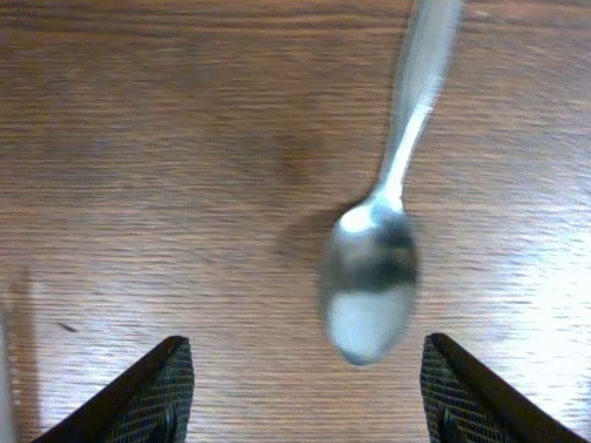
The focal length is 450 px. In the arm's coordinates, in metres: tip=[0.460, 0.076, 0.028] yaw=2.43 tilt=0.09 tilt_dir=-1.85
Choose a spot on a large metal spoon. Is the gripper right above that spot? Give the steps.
Large metal spoon: at (371, 259)
Going straight down, the gripper lands at: (311, 272)
Error right in the image ≈ 0.017 m
Error up in the image ≈ 0.007 m
Image right, in the arm's axes = (cos(yaw), sin(yaw)) = (cos(2.43), sin(2.43)) = (-0.757, 0.653)
Image up, in the arm's axes = (-sin(yaw), cos(yaw)) = (-0.653, -0.757)
Move = error right × image right + error up × image up = 0.017 × (-0.757, 0.653) + 0.007 × (-0.653, -0.757) = (-0.017, 0.006) m
Goal = tip + move = (0.460, 0.076) + (-0.017, 0.006) = (0.443, 0.082) m
Distance to move = √((-0.017)² + 0.006²) = 0.018 m
Lined up (within 0.02 m)? 0.018 < 0.02, so yes
